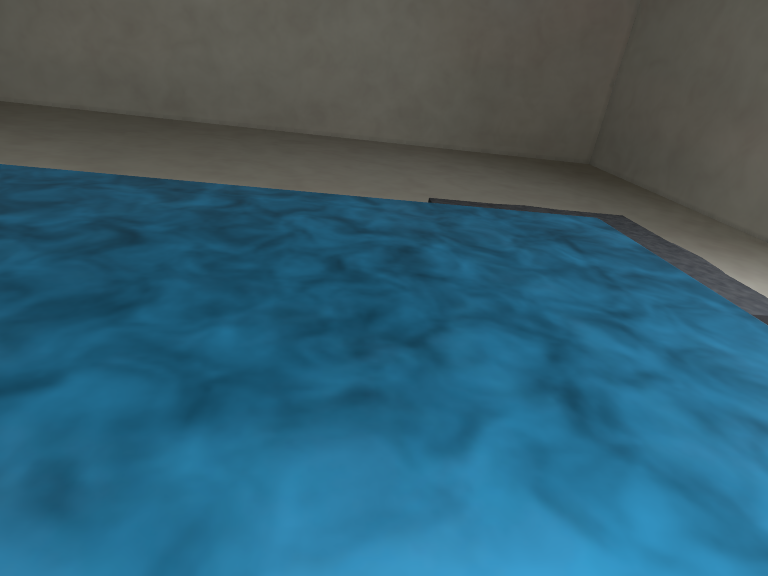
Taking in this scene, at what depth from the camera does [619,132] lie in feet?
20.020

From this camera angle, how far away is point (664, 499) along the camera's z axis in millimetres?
226

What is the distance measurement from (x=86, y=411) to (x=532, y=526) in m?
0.224

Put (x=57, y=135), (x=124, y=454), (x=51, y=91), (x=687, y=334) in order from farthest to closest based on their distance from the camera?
(x=51, y=91), (x=57, y=135), (x=687, y=334), (x=124, y=454)

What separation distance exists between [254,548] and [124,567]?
4.6cm

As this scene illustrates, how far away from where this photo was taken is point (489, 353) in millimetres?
324

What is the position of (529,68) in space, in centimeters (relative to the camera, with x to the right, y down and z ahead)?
(194.6, -293.5, 609.1)

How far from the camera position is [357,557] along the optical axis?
18.1 centimetres

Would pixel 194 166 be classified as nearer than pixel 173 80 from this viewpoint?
Yes

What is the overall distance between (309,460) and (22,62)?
24.334ft

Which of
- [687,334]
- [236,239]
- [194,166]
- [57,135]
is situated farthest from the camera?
[57,135]

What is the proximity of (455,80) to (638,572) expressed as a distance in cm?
660.7

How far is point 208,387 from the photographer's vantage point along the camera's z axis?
0.259m

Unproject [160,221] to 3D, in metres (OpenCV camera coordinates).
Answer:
(-0.233, -0.069, 0.474)

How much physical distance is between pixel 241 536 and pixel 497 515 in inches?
4.37

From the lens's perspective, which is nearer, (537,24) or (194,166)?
(194,166)

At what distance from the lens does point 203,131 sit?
547.7cm

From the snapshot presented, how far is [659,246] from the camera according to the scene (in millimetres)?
2270

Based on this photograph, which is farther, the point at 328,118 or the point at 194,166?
the point at 328,118

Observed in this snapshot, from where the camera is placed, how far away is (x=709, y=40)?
15.497 feet

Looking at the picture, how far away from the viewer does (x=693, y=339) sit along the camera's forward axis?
1.247ft

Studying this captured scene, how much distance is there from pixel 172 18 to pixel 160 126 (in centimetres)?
131.2

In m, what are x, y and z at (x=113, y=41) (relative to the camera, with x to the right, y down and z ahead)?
(-3.275, -2.984, 5.515)
